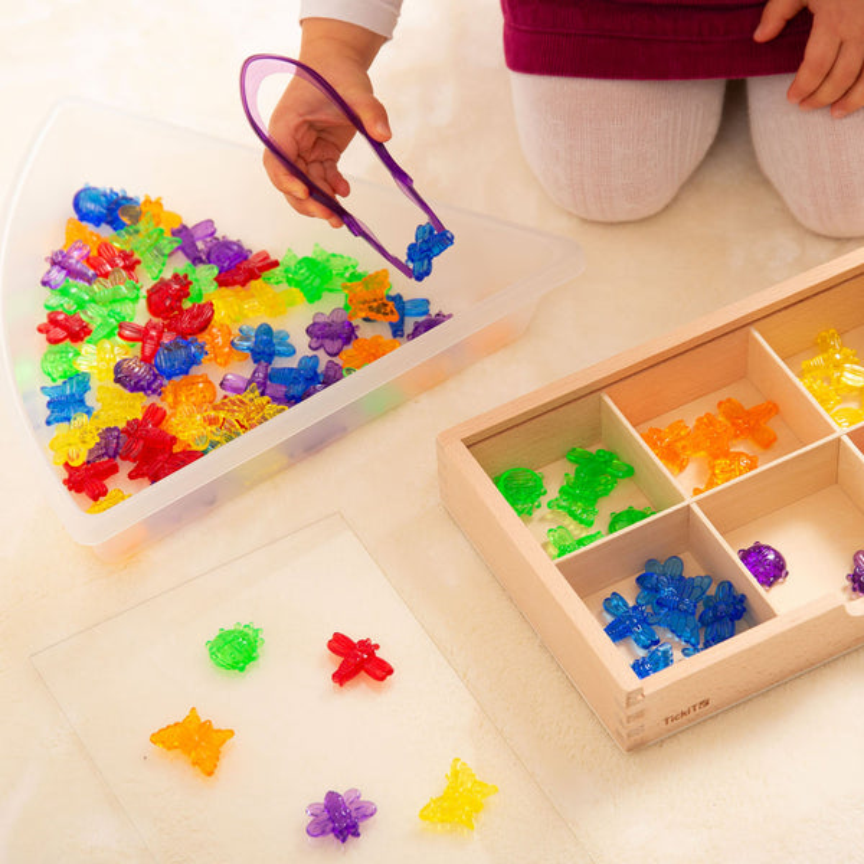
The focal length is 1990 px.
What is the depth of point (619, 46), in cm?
103.8
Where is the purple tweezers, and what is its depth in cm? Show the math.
Pixel: (316, 193)
Opposite edges: (246, 61), (419, 277)
Size in the image = √((419 − 246)² + (277 − 61)²) = 277 px
Actual size ≈ 13.5 cm
Depth = focal length × actual size ÷ size in the image = 1990 × 13.5 ÷ 277 = 97.0 cm
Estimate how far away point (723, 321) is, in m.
0.968
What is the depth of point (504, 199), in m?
1.128
